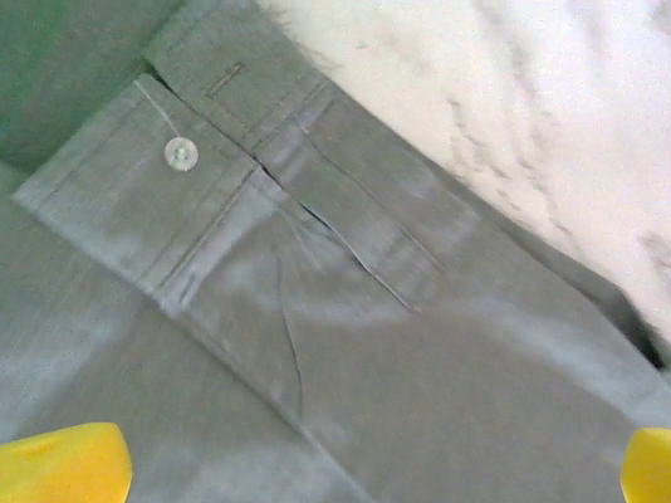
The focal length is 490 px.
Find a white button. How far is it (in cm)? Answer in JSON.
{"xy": [180, 150], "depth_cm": 18.7}
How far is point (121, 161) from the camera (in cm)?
17.9
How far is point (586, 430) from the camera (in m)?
0.287
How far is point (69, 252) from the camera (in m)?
0.176
